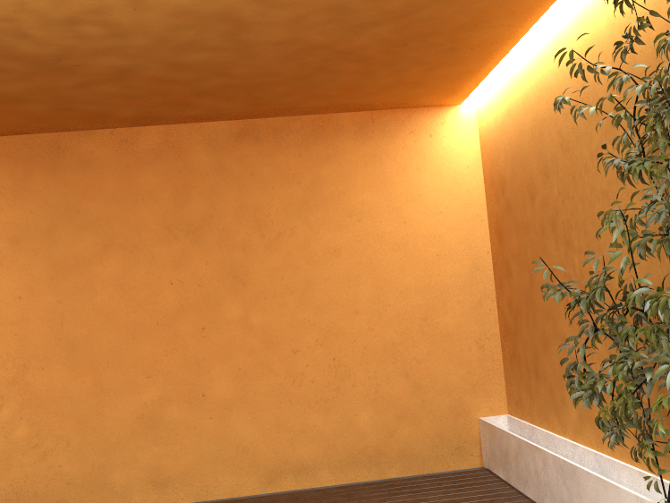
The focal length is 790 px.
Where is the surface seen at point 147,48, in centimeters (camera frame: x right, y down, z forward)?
(-108, -117, 464)

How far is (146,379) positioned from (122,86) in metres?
2.30

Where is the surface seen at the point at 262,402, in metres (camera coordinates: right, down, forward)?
(-0.58, 1.20, 6.31)

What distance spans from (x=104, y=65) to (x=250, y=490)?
339 cm

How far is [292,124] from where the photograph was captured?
6512 millimetres

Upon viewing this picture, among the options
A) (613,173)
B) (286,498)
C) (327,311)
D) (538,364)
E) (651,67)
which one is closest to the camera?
(651,67)

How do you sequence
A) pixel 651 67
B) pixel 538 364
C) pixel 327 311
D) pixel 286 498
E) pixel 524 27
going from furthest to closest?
pixel 327 311 > pixel 286 498 > pixel 538 364 > pixel 524 27 > pixel 651 67

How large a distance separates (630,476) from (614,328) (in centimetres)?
132

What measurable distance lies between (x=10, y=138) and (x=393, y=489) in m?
4.03

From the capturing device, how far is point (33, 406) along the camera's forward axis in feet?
20.2

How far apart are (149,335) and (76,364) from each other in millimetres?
601

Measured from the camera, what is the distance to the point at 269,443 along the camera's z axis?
6292 millimetres

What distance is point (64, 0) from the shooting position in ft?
12.7

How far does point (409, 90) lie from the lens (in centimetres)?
607

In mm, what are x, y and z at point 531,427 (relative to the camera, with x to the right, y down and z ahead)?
(1464, 1307, 5831)

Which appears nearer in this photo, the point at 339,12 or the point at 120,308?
the point at 339,12

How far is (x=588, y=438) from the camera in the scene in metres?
4.82

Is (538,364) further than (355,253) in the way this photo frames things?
No

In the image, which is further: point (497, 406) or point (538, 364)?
point (497, 406)

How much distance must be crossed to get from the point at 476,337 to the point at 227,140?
102 inches

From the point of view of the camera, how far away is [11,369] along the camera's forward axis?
6.18 meters

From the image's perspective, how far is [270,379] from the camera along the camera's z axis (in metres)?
6.34

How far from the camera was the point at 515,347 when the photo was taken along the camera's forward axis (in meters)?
6.12
